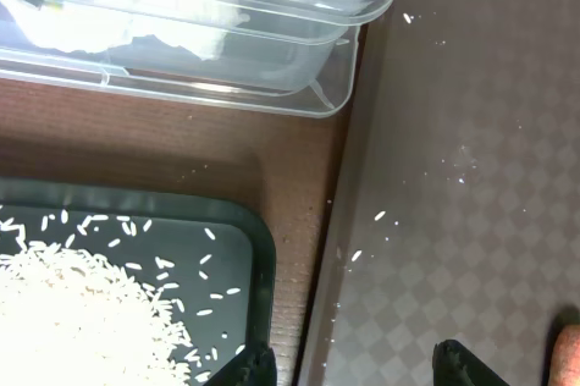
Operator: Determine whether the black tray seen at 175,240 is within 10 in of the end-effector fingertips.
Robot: yes
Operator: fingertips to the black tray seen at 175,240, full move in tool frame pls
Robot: 8.5 cm left, then 2.1 cm down, then 9.8 cm forward
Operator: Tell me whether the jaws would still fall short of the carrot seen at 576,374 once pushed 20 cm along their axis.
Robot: no
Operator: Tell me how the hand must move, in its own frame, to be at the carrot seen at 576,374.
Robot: 12.5 cm right, then 10.0 cm down, then 8.7 cm forward
